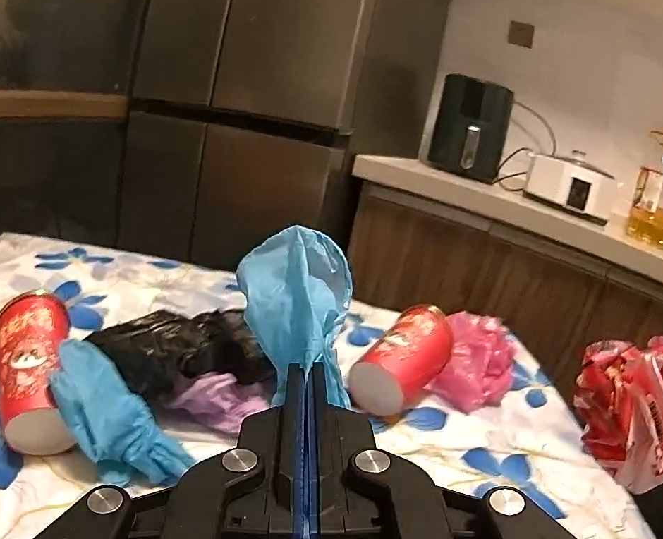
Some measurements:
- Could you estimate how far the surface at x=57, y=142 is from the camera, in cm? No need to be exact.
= 102
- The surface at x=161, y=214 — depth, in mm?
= 1145
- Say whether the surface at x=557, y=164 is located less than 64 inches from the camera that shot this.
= yes
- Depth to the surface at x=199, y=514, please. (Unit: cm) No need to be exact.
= 6
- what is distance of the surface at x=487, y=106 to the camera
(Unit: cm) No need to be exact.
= 114
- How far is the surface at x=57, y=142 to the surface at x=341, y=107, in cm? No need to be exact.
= 82
